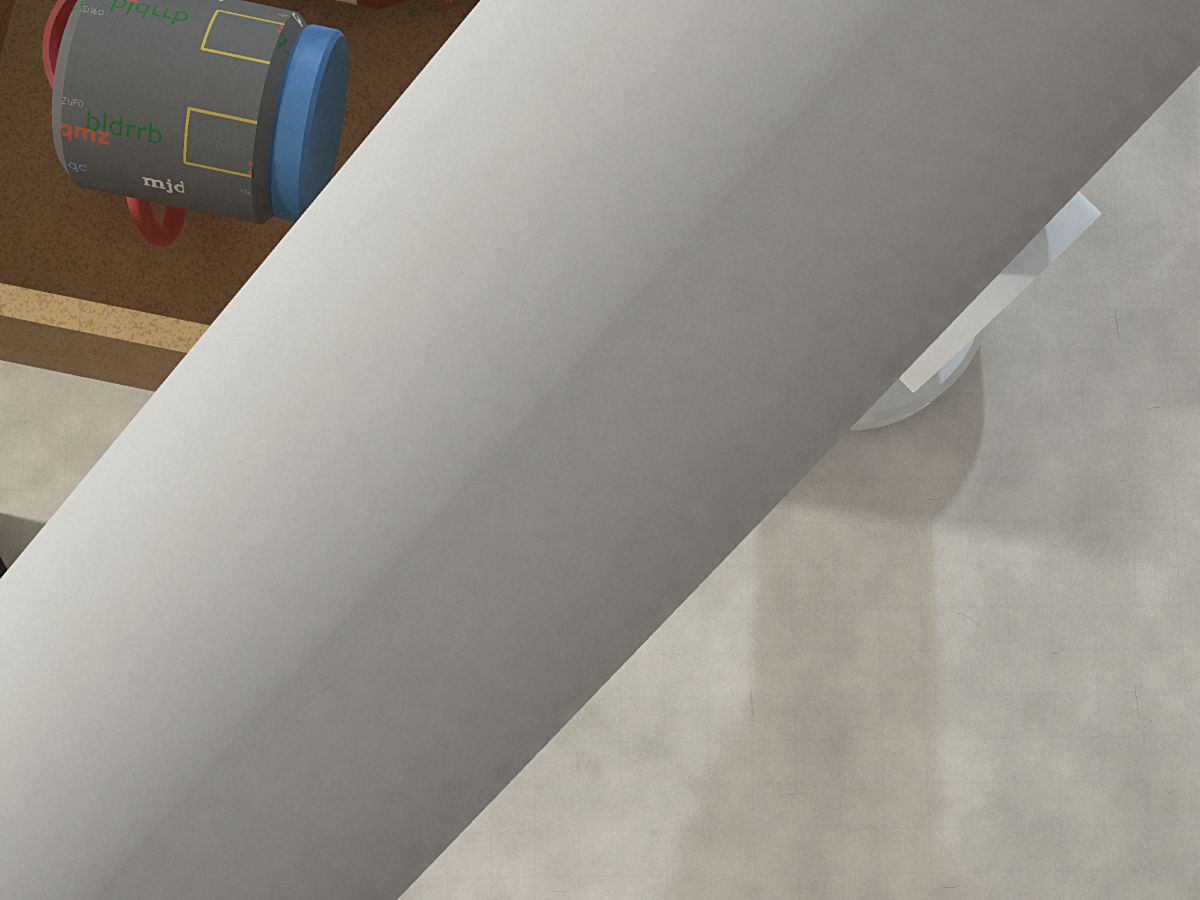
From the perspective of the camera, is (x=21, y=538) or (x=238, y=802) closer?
(x=238, y=802)

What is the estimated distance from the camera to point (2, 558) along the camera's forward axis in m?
0.807

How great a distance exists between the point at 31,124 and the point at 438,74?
2.259 feet

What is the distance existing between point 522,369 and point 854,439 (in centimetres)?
63.2

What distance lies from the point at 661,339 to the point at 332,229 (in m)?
0.048

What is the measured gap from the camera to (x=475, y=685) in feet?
0.691

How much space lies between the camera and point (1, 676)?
220 millimetres

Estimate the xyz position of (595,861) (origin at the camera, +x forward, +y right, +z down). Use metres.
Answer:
(0.786, -0.002, 0.200)

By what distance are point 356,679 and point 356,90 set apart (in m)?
0.669

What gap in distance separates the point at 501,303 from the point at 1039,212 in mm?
71

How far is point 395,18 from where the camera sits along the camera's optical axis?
2.750 ft

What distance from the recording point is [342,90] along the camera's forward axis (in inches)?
27.23

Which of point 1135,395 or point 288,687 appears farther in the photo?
point 1135,395

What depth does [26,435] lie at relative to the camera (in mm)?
814

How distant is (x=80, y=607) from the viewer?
0.215m

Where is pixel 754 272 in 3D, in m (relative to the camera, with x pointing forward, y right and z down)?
(0.192, 0.018, -0.021)

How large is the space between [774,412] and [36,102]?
2.375ft

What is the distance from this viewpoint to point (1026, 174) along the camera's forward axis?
19.8 centimetres

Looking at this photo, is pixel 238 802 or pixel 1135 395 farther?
pixel 1135 395

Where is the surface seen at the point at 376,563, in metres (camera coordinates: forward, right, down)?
(0.201, -0.028, 0.014)

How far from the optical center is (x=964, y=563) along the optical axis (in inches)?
31.63
